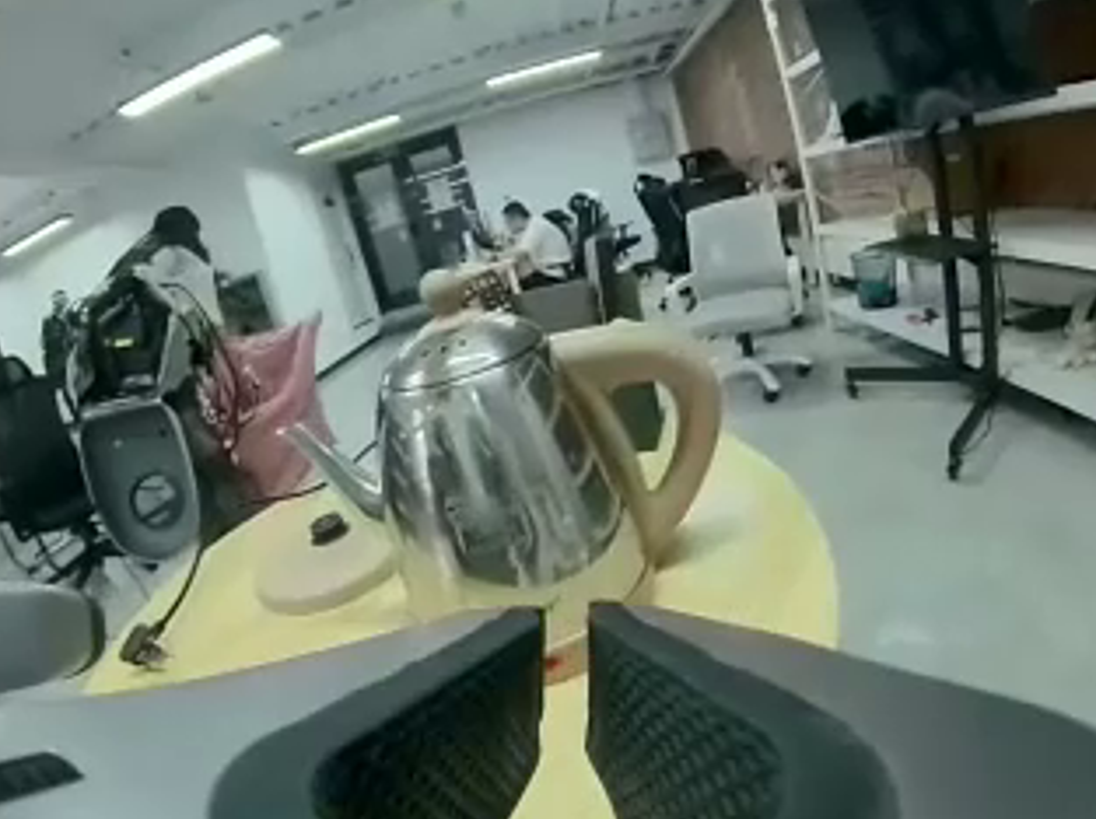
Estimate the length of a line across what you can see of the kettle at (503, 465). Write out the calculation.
Real size ≈ 19.5 cm
Edge pixels: (402, 571), (639, 323)
Apparent size = √((639 − 402)² + (571 − 323)²) = 343 px
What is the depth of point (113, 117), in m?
3.453
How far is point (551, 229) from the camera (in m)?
4.210
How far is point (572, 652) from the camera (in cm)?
25.8
